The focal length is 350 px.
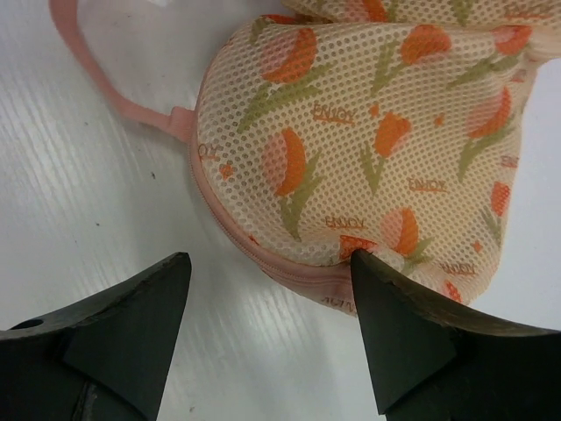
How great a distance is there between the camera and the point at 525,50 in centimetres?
16.6

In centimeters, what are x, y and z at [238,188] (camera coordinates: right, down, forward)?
(-1.8, -1.0, 14.1)

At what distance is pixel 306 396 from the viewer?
8.03 inches

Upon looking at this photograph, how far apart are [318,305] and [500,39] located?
16.2 cm

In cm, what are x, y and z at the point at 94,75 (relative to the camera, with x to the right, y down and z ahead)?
(-8.9, -6.5, 16.3)

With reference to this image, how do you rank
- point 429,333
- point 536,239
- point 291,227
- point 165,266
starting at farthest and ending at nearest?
point 536,239 > point 291,227 > point 165,266 > point 429,333

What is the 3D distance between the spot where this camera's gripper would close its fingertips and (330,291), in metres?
0.03

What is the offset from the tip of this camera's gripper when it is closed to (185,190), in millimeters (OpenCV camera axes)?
(-44, -31, 28)

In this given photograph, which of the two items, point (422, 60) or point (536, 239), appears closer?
point (422, 60)

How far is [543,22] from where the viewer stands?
0.16m

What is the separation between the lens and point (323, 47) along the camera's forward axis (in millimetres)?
146

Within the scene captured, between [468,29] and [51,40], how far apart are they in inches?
7.55

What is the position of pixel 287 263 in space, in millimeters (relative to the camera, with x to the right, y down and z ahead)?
(2, 20, 141)

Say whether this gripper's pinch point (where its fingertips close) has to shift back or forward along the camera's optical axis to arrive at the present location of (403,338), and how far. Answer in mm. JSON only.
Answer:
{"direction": "back", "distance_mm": 62}

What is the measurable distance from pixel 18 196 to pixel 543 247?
324mm

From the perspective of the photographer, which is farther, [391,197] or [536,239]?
[536,239]

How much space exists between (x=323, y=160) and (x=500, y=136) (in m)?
0.10

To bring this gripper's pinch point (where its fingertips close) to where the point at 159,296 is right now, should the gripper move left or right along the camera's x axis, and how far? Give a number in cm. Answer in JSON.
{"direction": "left", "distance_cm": 3.5}

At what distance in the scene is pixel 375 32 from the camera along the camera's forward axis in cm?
14.8

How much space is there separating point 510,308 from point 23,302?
11.65 inches

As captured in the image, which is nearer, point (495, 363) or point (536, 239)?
point (495, 363)

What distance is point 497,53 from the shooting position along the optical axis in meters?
0.16

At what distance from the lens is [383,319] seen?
0.343 feet

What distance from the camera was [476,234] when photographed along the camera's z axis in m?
0.18

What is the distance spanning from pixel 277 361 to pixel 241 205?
106 millimetres

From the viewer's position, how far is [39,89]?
0.16m

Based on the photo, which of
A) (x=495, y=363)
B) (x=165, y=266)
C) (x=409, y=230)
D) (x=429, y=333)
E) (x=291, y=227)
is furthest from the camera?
(x=409, y=230)
